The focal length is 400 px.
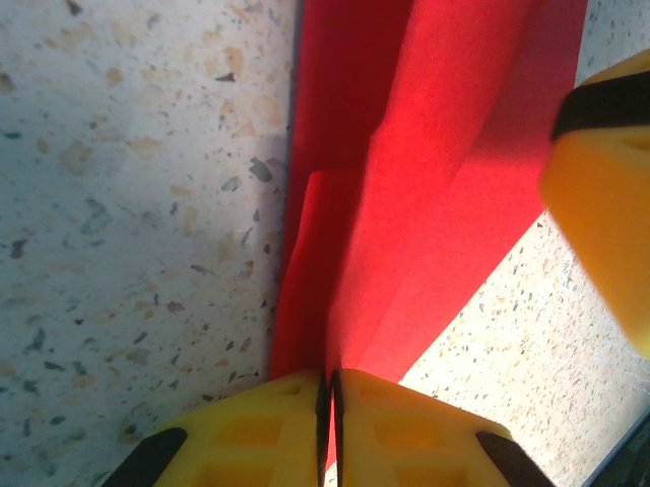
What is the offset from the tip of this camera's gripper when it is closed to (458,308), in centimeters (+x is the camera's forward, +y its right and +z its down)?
(2.7, 4.0, -1.4)

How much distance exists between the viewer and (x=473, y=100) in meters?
0.097

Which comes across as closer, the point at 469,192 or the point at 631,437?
the point at 469,192

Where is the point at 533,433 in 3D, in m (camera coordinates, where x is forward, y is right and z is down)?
(0.193, 0.103, 0.094)

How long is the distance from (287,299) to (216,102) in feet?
0.129

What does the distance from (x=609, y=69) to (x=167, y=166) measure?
0.095 metres

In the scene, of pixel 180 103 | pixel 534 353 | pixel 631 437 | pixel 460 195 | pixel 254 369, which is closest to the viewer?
pixel 180 103

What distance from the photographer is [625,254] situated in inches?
2.65

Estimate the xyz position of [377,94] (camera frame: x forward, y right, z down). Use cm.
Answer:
(7.8, 1.0, -2.9)

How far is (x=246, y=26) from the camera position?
0.062 metres

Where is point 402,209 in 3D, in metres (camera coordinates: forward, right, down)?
(0.093, 0.018, -0.008)

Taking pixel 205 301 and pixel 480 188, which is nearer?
pixel 205 301

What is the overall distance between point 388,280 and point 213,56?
0.206 feet

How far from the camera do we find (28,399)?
0.058 metres

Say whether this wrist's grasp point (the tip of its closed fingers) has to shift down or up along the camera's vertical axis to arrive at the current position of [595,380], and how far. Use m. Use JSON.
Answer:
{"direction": "down", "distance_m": 0.048}

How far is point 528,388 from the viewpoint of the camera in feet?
0.567

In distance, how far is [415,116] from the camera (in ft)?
0.283

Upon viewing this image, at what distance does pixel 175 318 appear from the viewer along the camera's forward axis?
0.068 metres

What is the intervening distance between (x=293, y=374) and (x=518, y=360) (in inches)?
4.53

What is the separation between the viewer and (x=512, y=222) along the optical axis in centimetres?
12.3

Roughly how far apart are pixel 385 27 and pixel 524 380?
0.155m

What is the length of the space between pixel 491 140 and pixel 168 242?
86 mm

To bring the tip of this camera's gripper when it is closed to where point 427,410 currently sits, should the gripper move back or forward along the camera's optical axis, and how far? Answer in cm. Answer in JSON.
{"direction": "back", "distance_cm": 2.4}

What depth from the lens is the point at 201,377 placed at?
75mm

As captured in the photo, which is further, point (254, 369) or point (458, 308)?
point (458, 308)

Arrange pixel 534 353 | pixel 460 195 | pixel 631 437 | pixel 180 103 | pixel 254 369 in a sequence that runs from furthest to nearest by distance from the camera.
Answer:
1. pixel 631 437
2. pixel 534 353
3. pixel 460 195
4. pixel 254 369
5. pixel 180 103

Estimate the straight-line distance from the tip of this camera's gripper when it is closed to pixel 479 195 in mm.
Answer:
65
